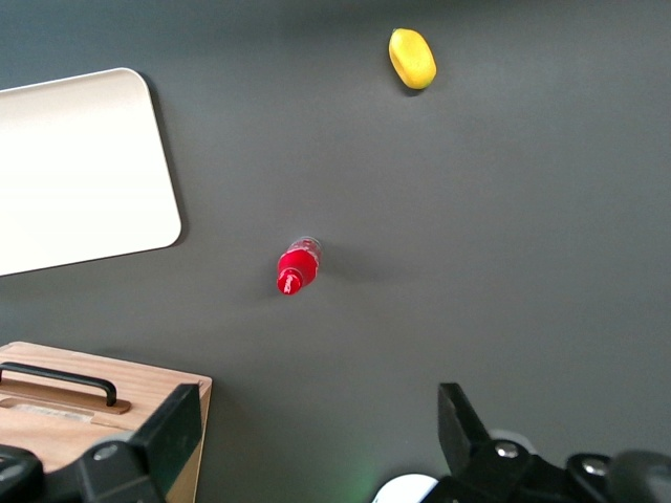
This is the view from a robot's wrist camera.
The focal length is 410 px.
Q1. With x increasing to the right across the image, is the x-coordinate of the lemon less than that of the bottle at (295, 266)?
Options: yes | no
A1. no

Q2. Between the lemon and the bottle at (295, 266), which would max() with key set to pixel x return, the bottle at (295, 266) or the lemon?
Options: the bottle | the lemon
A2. the lemon

